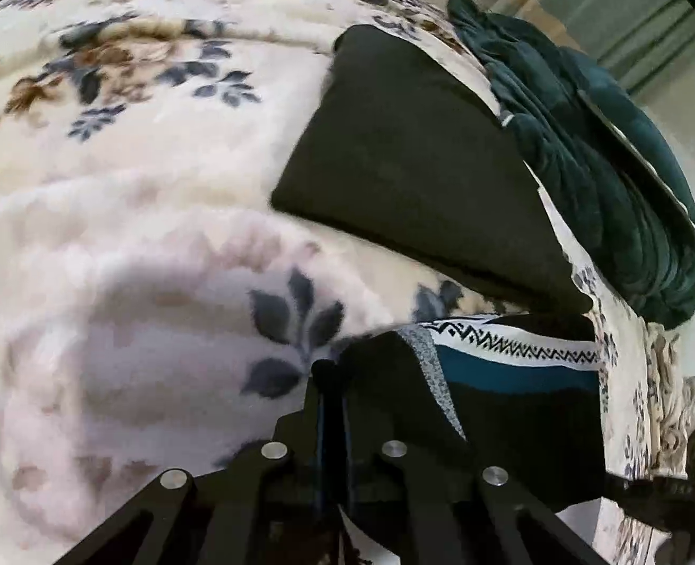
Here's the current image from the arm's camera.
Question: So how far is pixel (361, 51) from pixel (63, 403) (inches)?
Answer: Roughly 12 in.

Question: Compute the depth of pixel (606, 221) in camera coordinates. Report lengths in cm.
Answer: Roughly 39 cm.

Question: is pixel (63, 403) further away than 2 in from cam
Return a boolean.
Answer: True

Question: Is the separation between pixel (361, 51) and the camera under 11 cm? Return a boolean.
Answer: False

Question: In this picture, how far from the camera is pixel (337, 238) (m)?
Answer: Roughly 0.18 m.

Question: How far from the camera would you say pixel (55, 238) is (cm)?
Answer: Roughly 10 cm.

